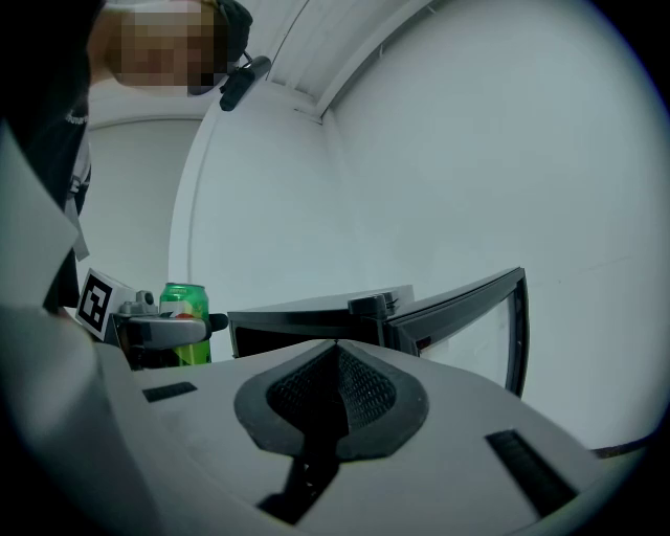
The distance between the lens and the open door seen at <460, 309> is 14.1 cm.
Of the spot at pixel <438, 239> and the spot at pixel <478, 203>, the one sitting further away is the spot at pixel <438, 239>.
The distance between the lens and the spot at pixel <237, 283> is 67.8 cm.
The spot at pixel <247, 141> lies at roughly 81.9 cm from the camera.
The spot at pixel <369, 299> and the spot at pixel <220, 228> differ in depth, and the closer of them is the spot at pixel <369, 299>.
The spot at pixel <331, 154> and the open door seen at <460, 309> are 145.7 cm apart.
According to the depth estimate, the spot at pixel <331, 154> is 119.0 cm from the camera.
